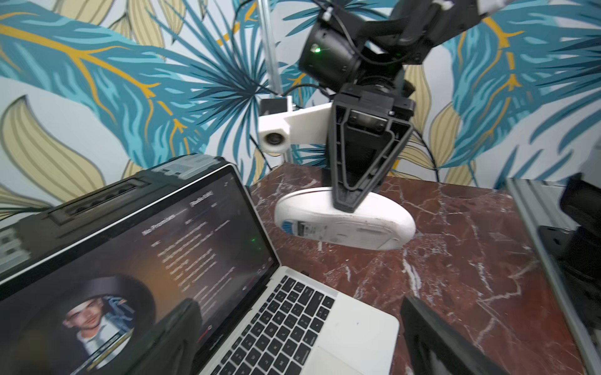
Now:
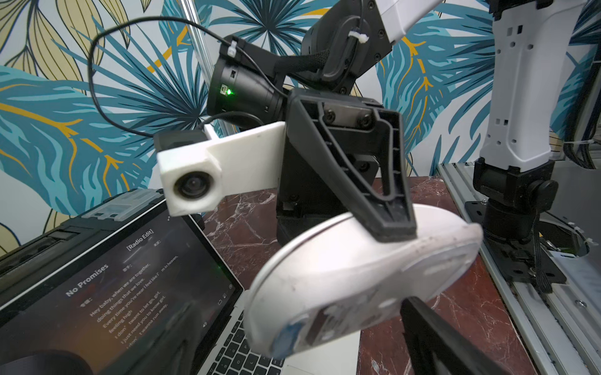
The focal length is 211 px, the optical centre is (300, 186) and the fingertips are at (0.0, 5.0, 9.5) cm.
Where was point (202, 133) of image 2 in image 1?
[284, 105]
